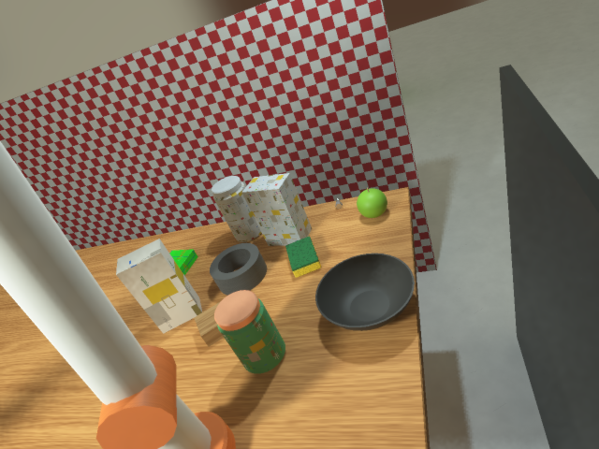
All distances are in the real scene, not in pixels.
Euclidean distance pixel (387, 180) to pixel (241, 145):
0.499 m
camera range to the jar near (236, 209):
0.950 m
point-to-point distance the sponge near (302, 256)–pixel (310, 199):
0.623 m
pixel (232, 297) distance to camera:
0.655 m
